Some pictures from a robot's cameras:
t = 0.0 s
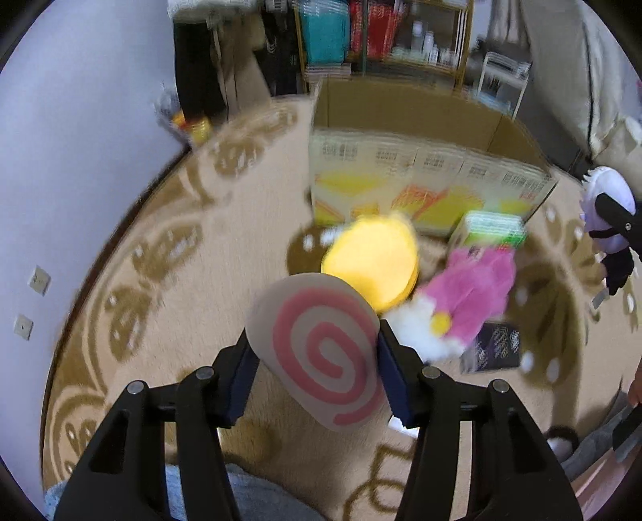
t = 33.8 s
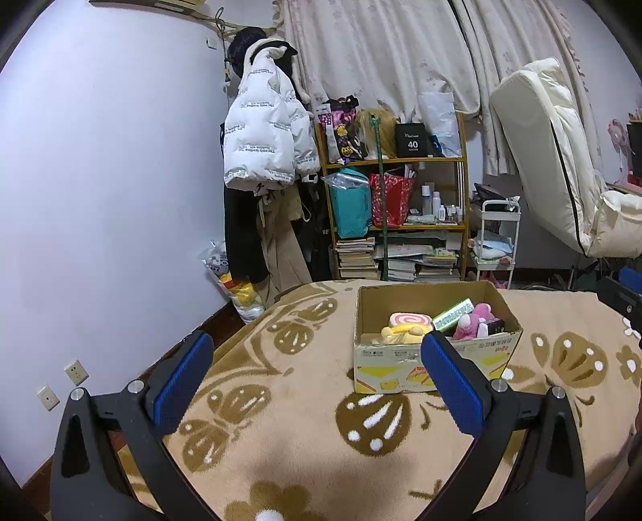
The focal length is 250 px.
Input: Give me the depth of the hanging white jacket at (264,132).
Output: ~32.7 inches
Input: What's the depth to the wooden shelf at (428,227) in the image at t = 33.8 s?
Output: ~42.9 inches
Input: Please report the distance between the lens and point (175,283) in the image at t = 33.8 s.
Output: ~42.0 inches
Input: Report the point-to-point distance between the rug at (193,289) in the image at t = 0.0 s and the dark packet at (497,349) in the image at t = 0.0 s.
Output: ~11.8 inches
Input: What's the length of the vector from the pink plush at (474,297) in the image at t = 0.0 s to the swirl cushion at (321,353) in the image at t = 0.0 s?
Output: ~5.3 inches
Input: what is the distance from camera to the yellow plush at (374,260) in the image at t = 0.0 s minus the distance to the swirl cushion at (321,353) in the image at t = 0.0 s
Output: ~4.2 inches
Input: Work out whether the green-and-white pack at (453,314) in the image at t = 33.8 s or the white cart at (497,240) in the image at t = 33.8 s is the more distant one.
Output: the white cart
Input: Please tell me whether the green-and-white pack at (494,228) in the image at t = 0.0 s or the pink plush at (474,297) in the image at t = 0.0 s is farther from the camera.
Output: the green-and-white pack
